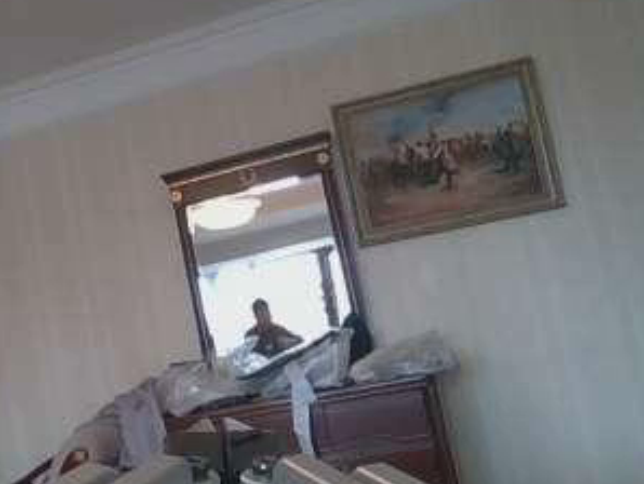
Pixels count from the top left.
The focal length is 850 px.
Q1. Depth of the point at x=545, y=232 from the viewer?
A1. The point at x=545, y=232 sits about 351 cm away.

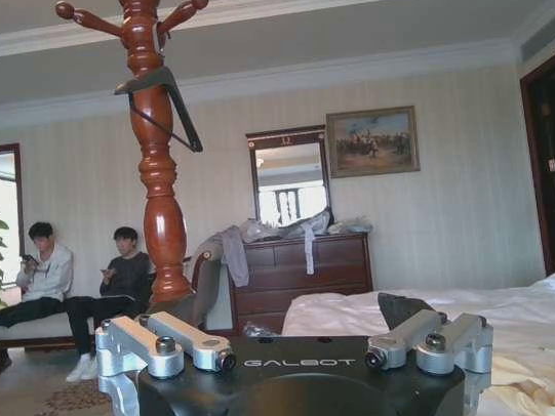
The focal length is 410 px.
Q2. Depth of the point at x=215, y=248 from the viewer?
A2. The point at x=215, y=248 sits about 322 cm away.

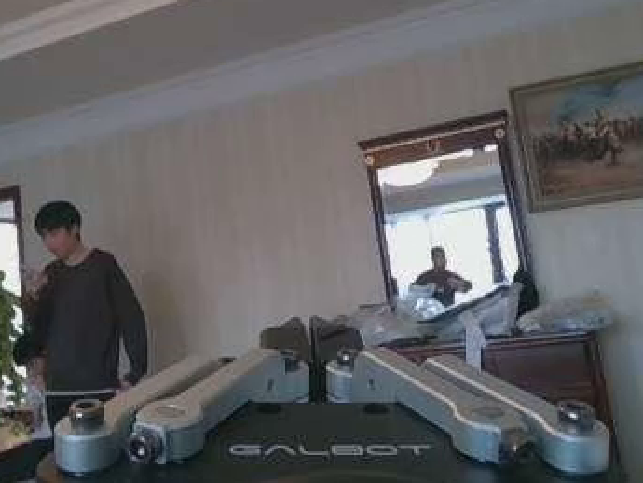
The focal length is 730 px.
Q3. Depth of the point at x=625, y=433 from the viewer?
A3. The point at x=625, y=433 sits about 337 cm away.

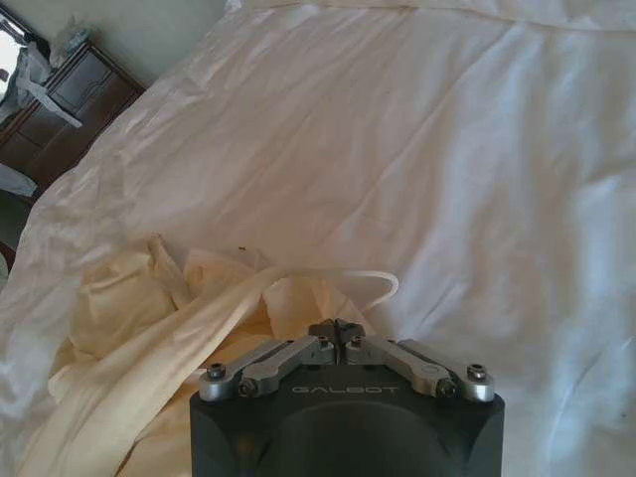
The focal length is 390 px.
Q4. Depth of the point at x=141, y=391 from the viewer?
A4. The point at x=141, y=391 sits about 26 cm away.

